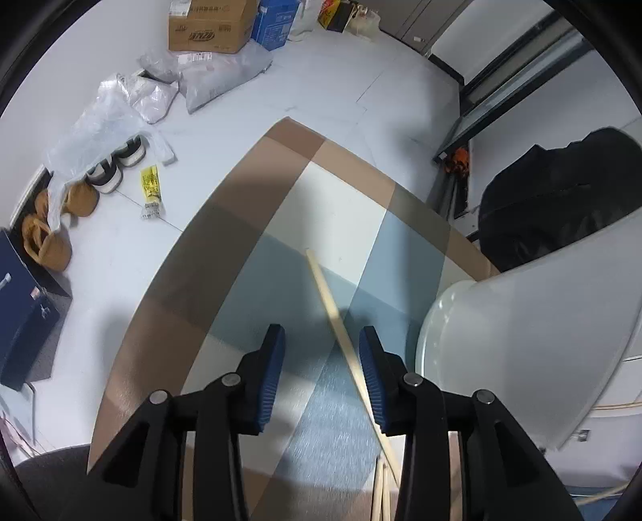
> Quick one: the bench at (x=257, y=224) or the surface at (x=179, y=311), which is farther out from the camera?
The bench at (x=257, y=224)
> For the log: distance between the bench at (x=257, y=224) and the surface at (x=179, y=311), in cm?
About 5.3 cm
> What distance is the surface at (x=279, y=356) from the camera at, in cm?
About 9.0 cm
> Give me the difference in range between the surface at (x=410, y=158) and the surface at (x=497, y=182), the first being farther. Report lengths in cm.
About 36.1 cm
